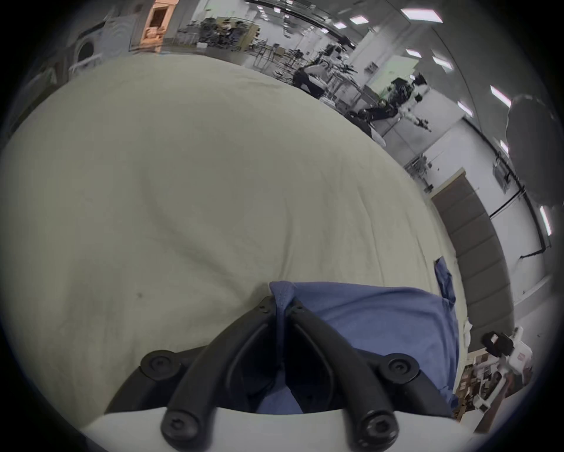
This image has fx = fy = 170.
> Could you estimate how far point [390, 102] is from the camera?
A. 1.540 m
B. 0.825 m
A
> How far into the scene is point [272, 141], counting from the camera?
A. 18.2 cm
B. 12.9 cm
A
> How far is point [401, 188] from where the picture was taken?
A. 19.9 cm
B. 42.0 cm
B
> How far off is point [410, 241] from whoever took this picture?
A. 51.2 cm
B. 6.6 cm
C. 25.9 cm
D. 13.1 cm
C
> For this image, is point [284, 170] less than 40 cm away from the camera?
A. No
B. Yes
B
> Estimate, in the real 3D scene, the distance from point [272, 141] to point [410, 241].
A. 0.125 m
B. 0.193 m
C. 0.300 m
C
